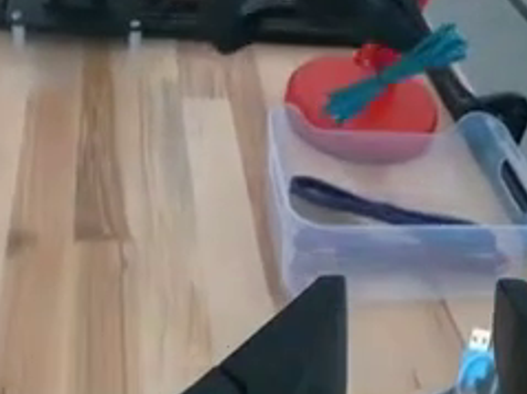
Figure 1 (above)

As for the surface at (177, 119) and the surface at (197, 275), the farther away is the surface at (177, 119).
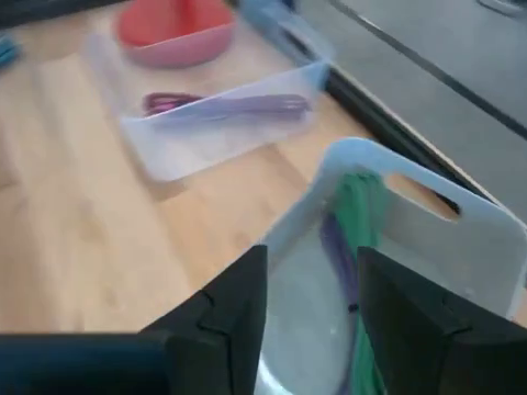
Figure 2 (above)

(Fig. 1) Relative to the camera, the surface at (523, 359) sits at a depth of 8.7 centimeters.
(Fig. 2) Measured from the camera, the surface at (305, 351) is 23.7 centimeters away.
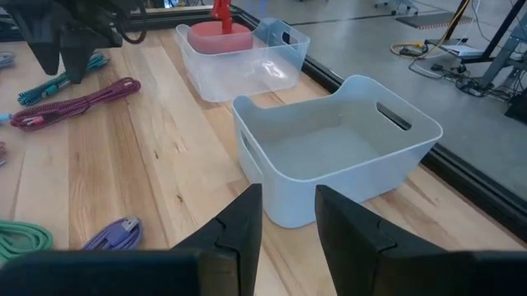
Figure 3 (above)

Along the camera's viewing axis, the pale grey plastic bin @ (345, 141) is 37.5 centimeters out.
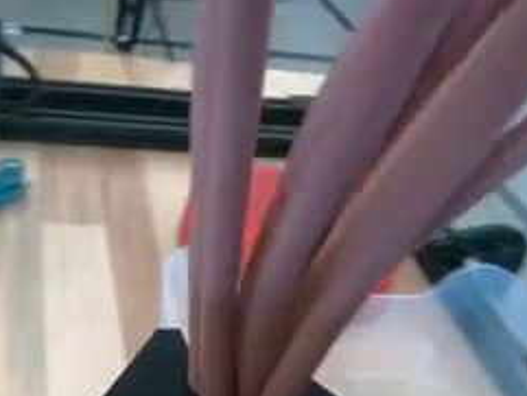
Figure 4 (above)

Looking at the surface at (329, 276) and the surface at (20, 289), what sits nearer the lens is the surface at (329, 276).
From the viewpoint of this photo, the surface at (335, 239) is 7.5 centimeters away.
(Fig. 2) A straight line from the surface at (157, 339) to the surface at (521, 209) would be 171.8 centimeters long.
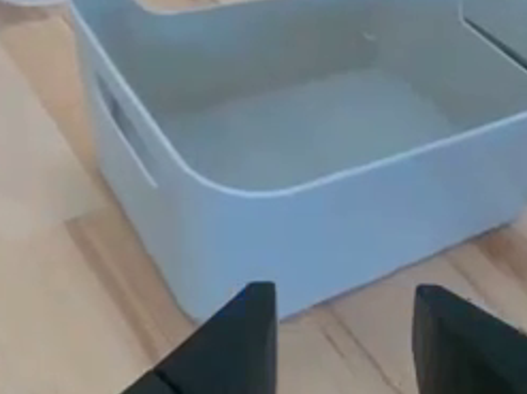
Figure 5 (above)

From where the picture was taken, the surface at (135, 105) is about 21.7 centimeters away.
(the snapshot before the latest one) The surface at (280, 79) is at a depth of 71.7 centimeters.
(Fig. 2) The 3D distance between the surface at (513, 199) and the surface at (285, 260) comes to 153.4 centimeters.
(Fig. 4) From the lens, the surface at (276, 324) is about 7.8 centimeters away.
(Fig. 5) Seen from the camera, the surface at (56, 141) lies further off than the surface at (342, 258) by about 7.0 centimeters.
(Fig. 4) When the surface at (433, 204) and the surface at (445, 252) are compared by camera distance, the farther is the surface at (445, 252).
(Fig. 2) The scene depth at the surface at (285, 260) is 27.6 centimeters.
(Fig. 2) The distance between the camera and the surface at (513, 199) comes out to 142.0 centimeters.
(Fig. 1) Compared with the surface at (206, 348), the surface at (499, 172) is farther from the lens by 9.5 centimeters.
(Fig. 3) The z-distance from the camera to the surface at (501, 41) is 282.6 centimeters.
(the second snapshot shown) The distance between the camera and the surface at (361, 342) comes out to 22.1 centimeters.
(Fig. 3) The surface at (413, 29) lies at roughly 392.1 centimeters from the camera.
